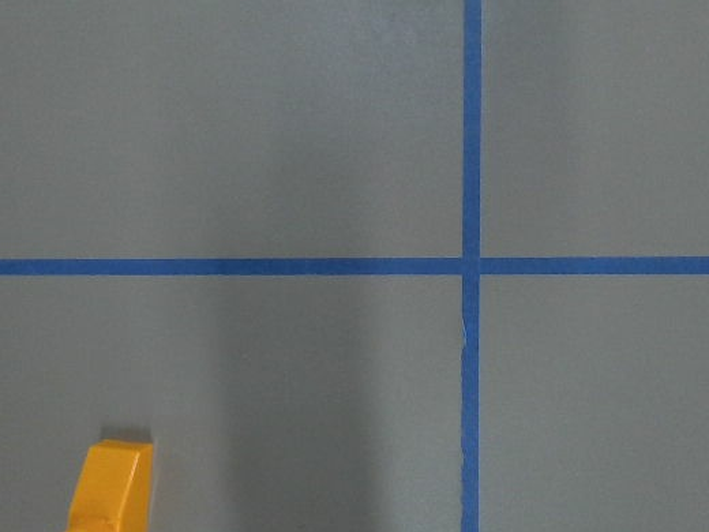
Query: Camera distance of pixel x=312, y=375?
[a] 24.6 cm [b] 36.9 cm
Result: [b] 36.9 cm
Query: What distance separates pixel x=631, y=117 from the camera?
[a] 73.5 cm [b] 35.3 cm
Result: [b] 35.3 cm
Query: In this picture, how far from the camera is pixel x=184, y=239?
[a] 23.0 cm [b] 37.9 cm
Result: [b] 37.9 cm
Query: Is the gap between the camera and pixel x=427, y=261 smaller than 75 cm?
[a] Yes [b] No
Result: [a] Yes
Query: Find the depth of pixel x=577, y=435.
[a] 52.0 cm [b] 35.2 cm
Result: [b] 35.2 cm
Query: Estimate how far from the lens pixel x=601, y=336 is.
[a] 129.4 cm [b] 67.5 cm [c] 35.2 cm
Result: [c] 35.2 cm
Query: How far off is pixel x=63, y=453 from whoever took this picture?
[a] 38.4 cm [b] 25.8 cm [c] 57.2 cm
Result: [a] 38.4 cm
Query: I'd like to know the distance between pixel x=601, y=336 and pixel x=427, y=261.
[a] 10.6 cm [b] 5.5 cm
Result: [a] 10.6 cm
